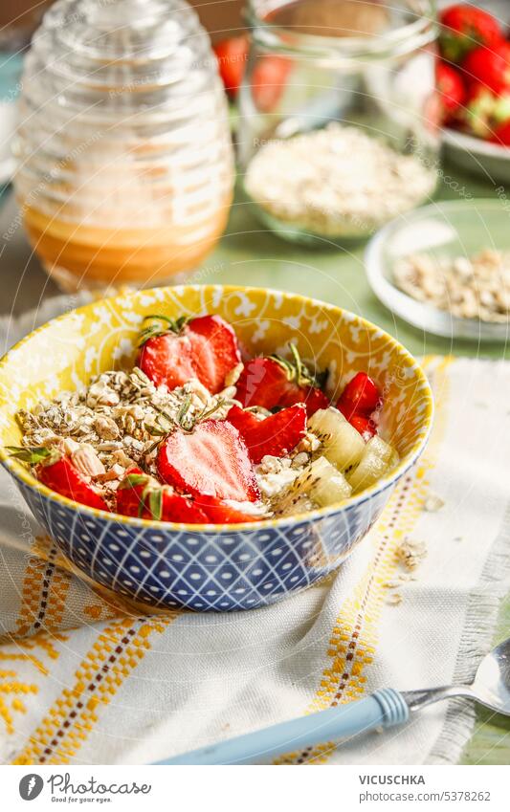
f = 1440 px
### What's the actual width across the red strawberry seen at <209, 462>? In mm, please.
35 mm

